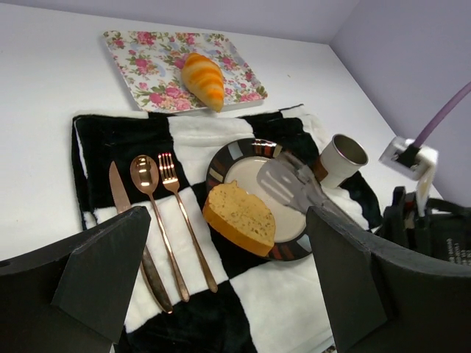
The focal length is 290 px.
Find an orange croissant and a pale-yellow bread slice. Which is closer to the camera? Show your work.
Orange croissant: at (202, 79), depth ≈ 53.0 cm
Pale-yellow bread slice: at (239, 218), depth ≈ 39.5 cm
Compare the depths: 39.5 < 53.0
Closer: pale-yellow bread slice
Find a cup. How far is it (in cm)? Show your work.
Location: (341, 159)
Opposite edges: (324, 148), (351, 176)
Size in the image = √((351 - 324)² + (176 - 148)²) = 39 px
Physical size ≈ 6.9 cm
Depth = focal length · physical size / size in the image = 290 · 6.9 / 39 = 51.3 cm
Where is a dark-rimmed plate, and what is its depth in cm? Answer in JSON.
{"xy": [221, 159], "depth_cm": 47.0}
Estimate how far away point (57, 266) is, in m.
0.07
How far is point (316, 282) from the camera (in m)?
0.44
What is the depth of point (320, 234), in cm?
12.8
